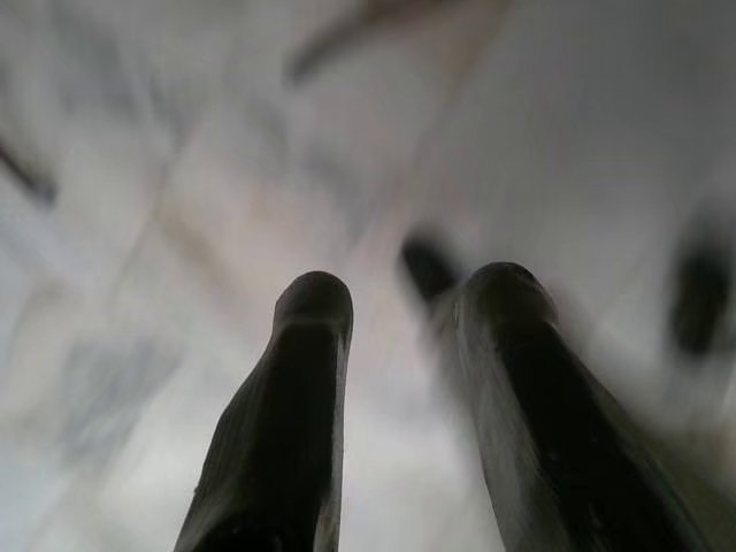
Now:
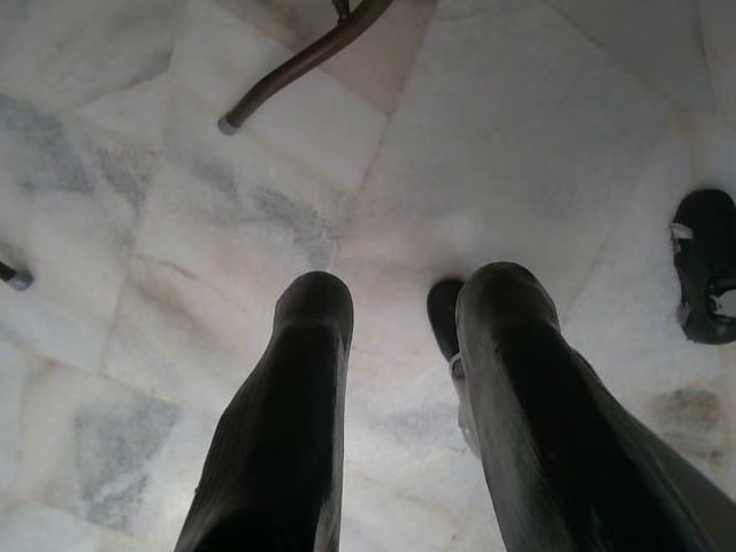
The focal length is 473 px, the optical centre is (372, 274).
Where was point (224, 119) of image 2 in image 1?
[292, 66]
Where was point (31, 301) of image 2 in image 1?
[49, 218]
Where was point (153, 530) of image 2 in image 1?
[130, 478]
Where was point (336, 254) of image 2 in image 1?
[375, 222]
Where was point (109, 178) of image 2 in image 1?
[158, 107]
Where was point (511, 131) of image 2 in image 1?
[568, 131]
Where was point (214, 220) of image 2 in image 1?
[258, 167]
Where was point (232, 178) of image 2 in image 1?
[285, 129]
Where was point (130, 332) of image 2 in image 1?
[147, 267]
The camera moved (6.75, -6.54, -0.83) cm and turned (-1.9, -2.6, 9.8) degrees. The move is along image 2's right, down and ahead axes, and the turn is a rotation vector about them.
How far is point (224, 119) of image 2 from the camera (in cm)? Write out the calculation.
Same point in image 1: (292, 66)
Lens distortion: small
Without the rotation = (292, 66) rotated by (1.9, 2.6, -9.8) degrees = (277, 64)
Parallax in y = 64 − 119 = -55 px
Pixels from centre = 64 − 274 = -210 px
Depth = (focal length × move down − pixels from centre × move ahead) ÷ parallax = (473 × (-6.54) − (-210) × (-0.83)) ÷ (-55) = (-3093.42 − 174.3) ÷ (-55) = -3267.72 ÷ (-55) = 59.4 cm
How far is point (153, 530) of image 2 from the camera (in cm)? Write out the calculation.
Same point in image 1: (130, 478)
Lens distortion: small
Without the rotation = (130, 478) rotated by (1.9, 2.6, -9.8) degrees = (195, 491)
Parallax in x = 195 − 153 = 42 px
Pixels from centre = 195 − 372 = -177 px
Depth = (focal length × move right − pixels from centre × move ahead) ÷ parallax = (473 × 6.75 − (-177) × (-0.83)) ÷ 42 = (3192.75 − 146.91) ÷ 42 = 3045.84 ÷ 42 = 72.5 cm
